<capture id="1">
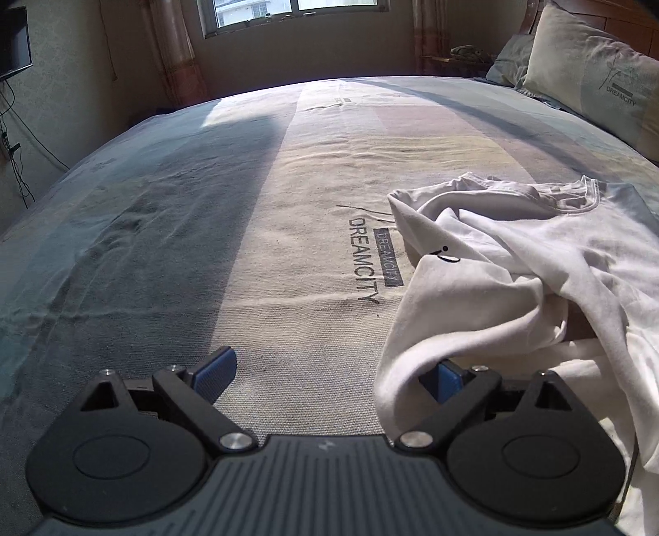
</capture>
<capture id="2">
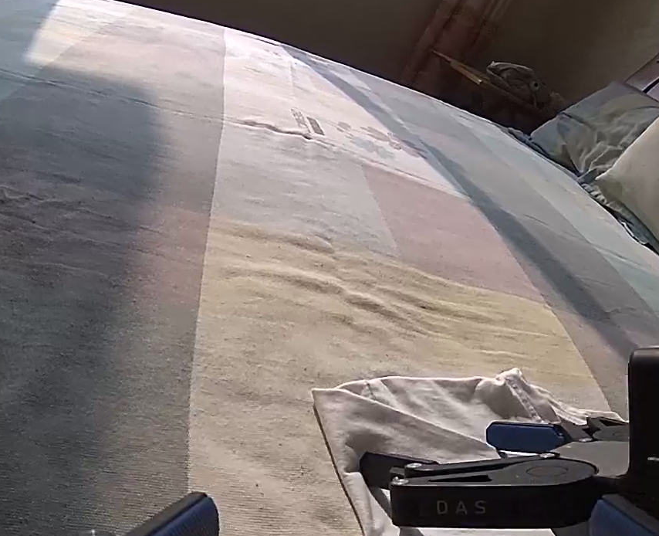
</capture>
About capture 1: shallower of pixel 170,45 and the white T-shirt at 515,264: the white T-shirt at 515,264
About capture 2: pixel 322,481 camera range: 26.9 centimetres
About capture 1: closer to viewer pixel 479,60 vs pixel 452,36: pixel 479,60
